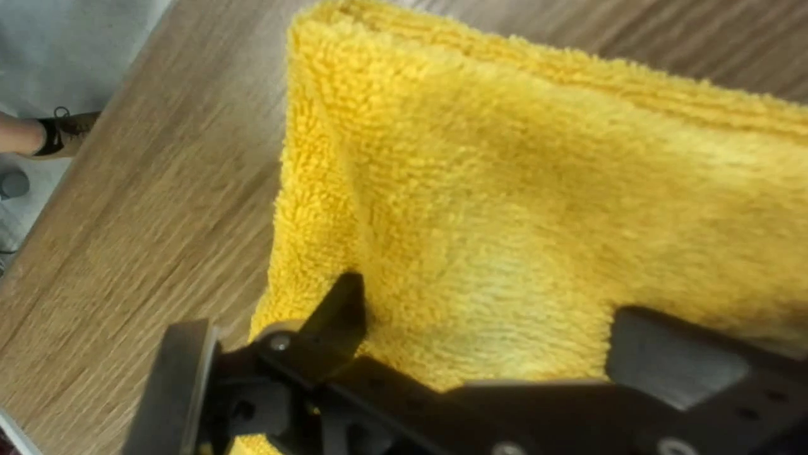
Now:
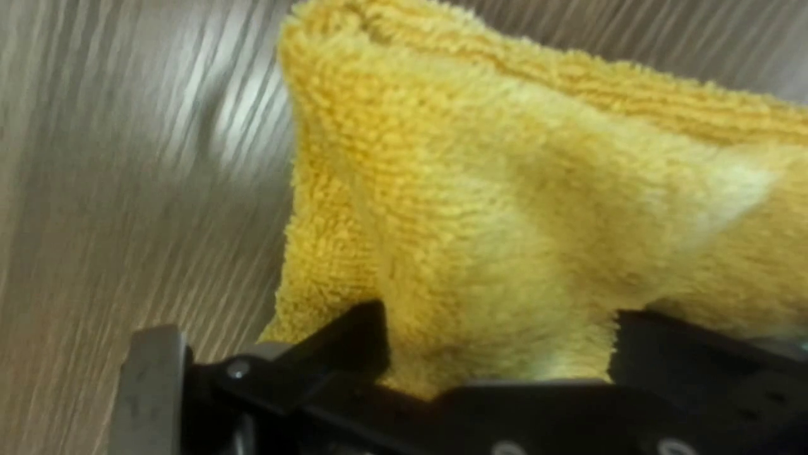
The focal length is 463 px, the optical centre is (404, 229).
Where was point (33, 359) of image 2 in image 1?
hidden
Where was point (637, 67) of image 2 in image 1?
moved
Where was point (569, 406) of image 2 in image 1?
on the gripper
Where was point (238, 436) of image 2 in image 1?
on the gripper
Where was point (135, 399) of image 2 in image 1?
on the gripper
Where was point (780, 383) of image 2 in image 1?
on the gripper
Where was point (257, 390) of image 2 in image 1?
on the gripper
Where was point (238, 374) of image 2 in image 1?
on the gripper
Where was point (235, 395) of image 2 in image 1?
on the gripper
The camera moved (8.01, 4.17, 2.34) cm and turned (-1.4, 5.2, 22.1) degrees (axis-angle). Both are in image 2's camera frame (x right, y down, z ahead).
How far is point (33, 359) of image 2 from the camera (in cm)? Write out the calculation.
In image 1: hidden, so can't triangulate
Depth ~ 16.2 cm
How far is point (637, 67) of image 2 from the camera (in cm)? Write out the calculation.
In image 1: it moved, so can't triangulate
Depth ~ 10.7 cm
